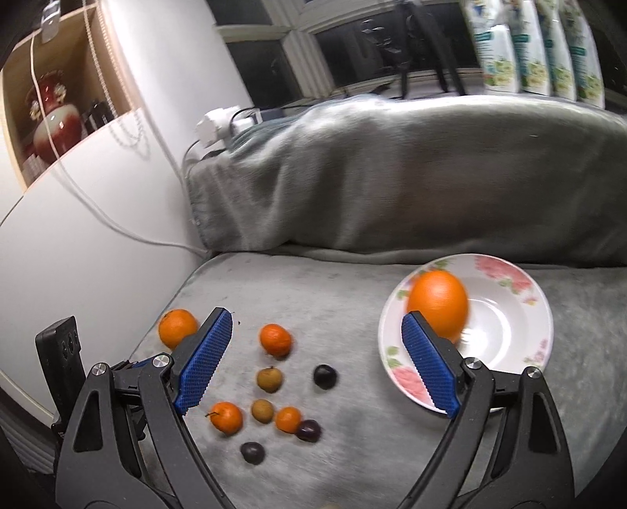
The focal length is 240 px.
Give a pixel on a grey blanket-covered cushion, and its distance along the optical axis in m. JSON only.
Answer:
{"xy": [412, 176], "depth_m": 0.231}

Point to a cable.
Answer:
(116, 226)

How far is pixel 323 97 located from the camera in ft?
2.963

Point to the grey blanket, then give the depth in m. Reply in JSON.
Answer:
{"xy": [352, 410], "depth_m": 0.189}

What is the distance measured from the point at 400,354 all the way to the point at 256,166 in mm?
287

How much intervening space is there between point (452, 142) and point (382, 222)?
0.437 feet

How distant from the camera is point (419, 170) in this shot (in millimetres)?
223

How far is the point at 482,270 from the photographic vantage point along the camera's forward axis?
22.5cm

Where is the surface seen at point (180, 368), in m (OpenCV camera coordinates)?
(-0.046, 0.041, 0.065)

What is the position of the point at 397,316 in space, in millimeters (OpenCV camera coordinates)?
(84, 72, 231)

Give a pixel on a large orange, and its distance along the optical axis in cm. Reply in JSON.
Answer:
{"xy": [438, 302], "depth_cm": 18.2}

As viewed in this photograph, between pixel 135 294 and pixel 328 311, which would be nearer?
pixel 328 311

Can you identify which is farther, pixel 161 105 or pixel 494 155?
pixel 161 105

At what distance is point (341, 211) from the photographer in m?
0.327

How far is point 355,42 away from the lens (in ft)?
2.620

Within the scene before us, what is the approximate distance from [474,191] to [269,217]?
28.8 centimetres

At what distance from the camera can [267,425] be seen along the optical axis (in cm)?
20.0

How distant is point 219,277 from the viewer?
449 millimetres

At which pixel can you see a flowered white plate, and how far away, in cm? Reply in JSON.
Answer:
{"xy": [505, 340], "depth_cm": 16.6}

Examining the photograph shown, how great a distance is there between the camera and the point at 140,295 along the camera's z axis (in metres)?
0.393

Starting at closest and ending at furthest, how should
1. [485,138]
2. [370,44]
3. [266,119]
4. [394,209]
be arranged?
[485,138] → [394,209] → [266,119] → [370,44]

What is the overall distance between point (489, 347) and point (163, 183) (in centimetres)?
60.4
